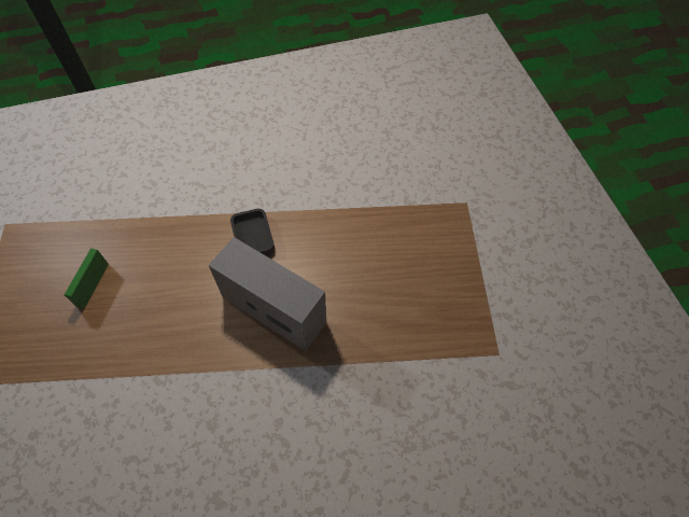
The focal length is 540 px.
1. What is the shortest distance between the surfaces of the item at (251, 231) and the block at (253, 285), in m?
0.016
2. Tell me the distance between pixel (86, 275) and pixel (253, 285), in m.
0.228
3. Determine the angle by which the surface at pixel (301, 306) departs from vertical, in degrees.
90
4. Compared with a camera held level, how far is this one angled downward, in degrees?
61
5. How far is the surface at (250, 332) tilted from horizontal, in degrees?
0
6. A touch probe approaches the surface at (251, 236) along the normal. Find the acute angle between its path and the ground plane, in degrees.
90
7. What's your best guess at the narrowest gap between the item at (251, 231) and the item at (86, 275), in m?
0.167
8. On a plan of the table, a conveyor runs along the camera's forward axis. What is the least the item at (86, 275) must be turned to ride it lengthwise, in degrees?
13
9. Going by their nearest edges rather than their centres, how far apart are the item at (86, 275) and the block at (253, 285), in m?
0.162
